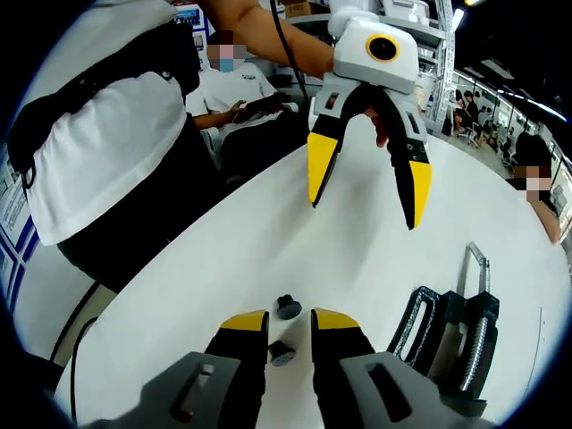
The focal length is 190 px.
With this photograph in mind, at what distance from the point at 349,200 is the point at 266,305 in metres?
0.151

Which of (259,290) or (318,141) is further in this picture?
(259,290)

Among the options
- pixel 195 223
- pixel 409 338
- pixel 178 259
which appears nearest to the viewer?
pixel 409 338

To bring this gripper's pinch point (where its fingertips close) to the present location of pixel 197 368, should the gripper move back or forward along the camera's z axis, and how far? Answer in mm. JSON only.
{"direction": "back", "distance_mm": 78}

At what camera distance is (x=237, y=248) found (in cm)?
18.0

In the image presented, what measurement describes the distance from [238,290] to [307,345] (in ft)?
0.238

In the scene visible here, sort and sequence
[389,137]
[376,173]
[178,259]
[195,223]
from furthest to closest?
1. [376,173]
2. [195,223]
3. [178,259]
4. [389,137]

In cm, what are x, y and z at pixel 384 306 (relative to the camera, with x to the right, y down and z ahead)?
(7.9, 7.1, 13.1)

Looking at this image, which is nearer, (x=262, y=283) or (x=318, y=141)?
(x=318, y=141)

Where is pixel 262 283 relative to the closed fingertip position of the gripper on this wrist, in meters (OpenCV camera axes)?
(-0.027, -0.008, 0.029)

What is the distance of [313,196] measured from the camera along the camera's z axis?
4.48 inches

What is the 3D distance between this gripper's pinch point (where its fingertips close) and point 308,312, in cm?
1.8

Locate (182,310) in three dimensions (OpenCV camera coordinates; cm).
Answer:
(-9.3, 7.9, 13.4)

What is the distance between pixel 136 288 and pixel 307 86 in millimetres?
1473

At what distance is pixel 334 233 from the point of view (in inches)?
7.35

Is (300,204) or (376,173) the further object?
(376,173)

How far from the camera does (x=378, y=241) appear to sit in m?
0.176

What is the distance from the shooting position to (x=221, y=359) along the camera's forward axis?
0.056m

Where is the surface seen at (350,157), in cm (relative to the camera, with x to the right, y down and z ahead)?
(10.3, -10.5, 29.1)

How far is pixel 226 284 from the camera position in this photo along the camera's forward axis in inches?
6.06

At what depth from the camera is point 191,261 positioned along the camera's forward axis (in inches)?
6.73

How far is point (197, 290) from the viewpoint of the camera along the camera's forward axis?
148 mm

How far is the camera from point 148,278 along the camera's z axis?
0.505ft

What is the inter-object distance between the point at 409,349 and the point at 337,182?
21.2 centimetres

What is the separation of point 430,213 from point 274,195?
0.207 metres

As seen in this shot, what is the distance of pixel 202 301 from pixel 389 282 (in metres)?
0.165

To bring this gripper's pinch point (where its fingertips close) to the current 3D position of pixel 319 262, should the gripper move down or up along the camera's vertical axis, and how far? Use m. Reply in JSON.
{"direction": "up", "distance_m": 0.024}
